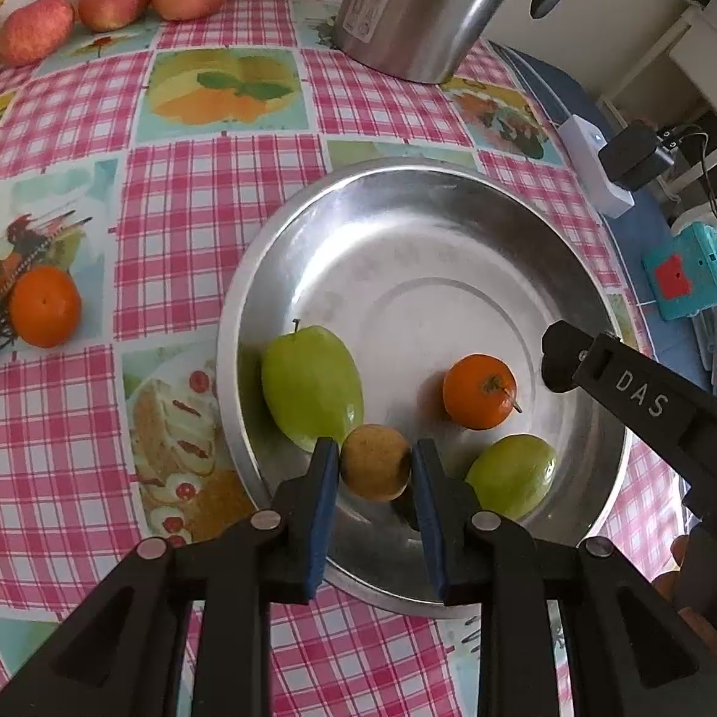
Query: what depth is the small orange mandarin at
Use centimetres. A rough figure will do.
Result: 17 centimeters
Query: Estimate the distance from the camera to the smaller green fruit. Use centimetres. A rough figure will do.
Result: 15 centimeters
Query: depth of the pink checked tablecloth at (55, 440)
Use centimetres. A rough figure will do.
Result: 12 centimeters
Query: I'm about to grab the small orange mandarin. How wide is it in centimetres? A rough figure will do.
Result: 4 centimeters
